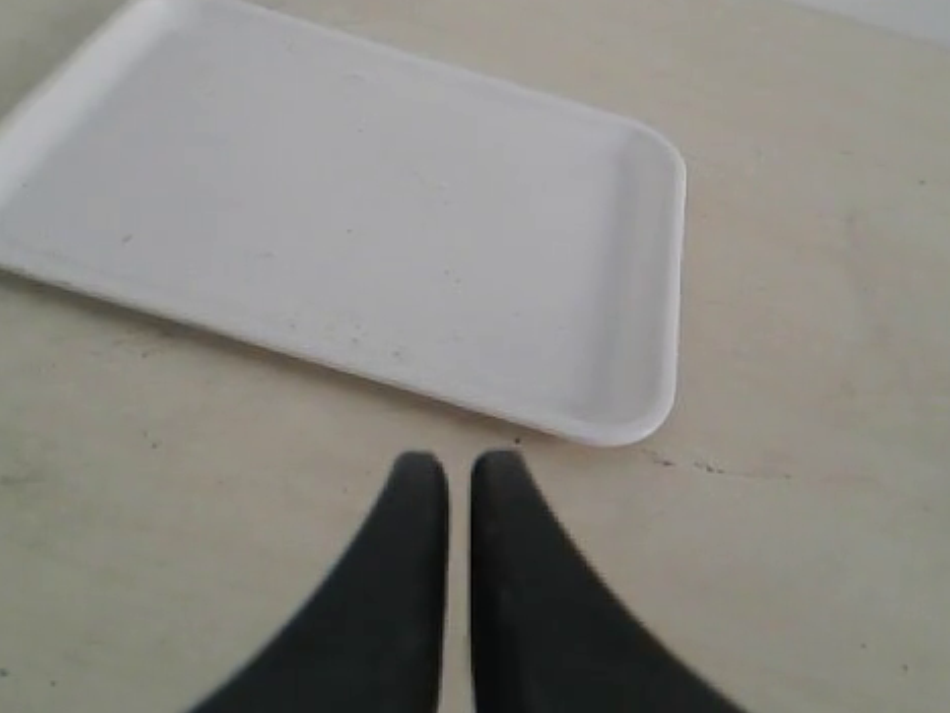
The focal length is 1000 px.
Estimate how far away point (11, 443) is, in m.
0.29
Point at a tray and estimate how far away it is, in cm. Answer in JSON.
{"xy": [285, 183], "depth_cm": 39.6}
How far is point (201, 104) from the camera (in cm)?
42.3
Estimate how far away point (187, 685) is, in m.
0.25
